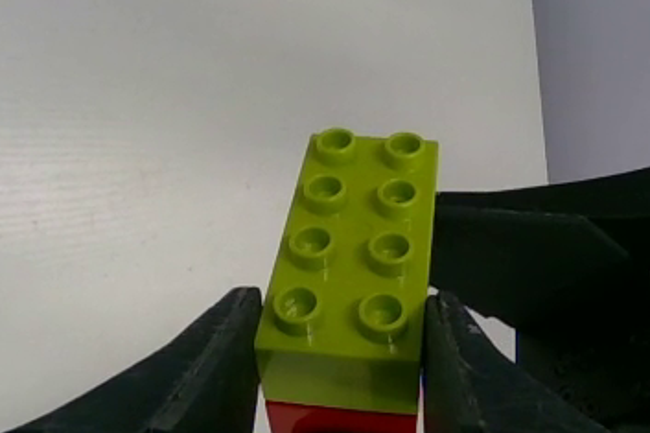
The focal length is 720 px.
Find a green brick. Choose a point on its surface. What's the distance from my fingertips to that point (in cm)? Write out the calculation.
Where the fingertips would meet: pixel (334, 307), depth ≈ 14.9 cm
Green brick: pixel (337, 343), depth ≈ 13.1 cm
Forward = object depth - fingertip depth = 13.1 - 14.9 = -1.8 cm
Right of the fingertips ≈ 0.1 cm
Down from the fingertips ≈ 0.5 cm
Total distance = sqrt(forward^2 + right^2 + down^2) = sqrt((-1.8)^2 + 0.1^2 + 0.5^2) = 1.9 cm
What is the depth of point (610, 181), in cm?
19.3
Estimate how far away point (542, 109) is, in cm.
76.4
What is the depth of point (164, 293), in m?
0.379
